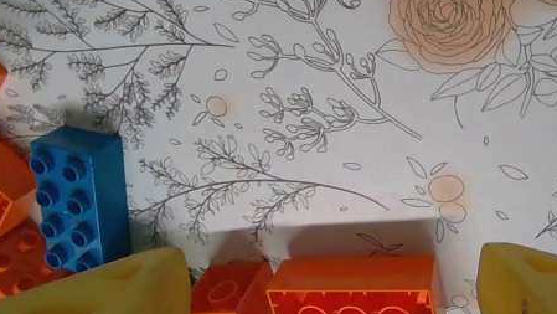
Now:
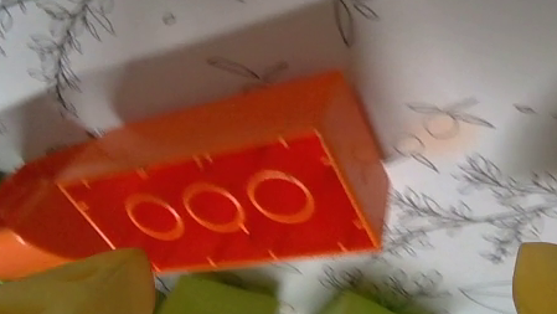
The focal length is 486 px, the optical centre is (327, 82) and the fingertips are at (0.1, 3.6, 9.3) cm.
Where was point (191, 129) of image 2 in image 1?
[347, 272]
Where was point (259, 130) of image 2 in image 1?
[395, 282]
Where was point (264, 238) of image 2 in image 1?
out of view
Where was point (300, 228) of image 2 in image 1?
out of view
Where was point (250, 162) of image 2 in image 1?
[383, 298]
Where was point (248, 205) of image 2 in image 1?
out of view
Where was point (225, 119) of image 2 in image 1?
[367, 270]
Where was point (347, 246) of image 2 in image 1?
out of view
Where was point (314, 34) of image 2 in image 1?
[421, 233]
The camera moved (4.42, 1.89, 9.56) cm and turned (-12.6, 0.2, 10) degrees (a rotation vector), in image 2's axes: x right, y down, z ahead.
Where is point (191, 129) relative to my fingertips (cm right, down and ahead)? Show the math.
Match in image 1: (347, 272)
Lens distortion: small
Without the rotation = (347, 272) rotated by (12.6, -0.2, -10) degrees = (366, 152)
Parallax in x = 366 - 191 = 175 px
Pixels from centre = 366 - 327 = 39 px
Depth = (focal length * move right - pixels from centre * move ahead) / parallax = (486 * 4.42 - 39 * 9.56) / 175 = (2148.12 - 372.84) / 175 = 1775.28 / 175 = 10.1 cm
Right of the camera = (x - centre x) * depth / focal length = (191 - 327) * 10.1 / 486 = -2.8 cm
Down from the camera = (y - centre y) * depth / focal length = (129 - 82) * 10.1 / 486 = 1.0 cm
Offset = (right, down, depth) - fingertips = (-2.8, 1.0, 10.1) - (0.1, 3.6, 9.3) = (-2.9, -2.6, 0.8) cm
If I closed now, would that point be between the fingertips? no
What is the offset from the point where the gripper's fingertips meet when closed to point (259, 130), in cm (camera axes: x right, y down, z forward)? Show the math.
Match in image 1: (395, 282)
Lens distortion: small
Without the rotation = (395, 282) rotated by (12.6, -0.2, -10) degrees = (412, 153)
Parallax in x = 412 - 259 = 153 px
Pixels from centre = 412 - 327 = 85 px
Depth = (focal length * move right - pixels from centre * move ahead) / parallax = (486 * 4.42 - 85 * 9.56) / 153 = (2148.12 - 812.6) / 153 = 1335.52 / 153 = 8.7 cm
Right of the camera = (x - centre x) * depth / focal length = (259 - 327) * 8.7 / 486 = -1.2 cm
Down from the camera = (y - centre y) * depth / focal length = (130 - 82) * 8.7 / 486 = 0.9 cm
Offset = (right, down, depth) - fingertips = (-1.2, 0.9, 8.7) - (0.1, 3.6, 9.3) = (-1.3, -2.7, -0.6) cm
If I closed now, would that point be between the fingertips? no
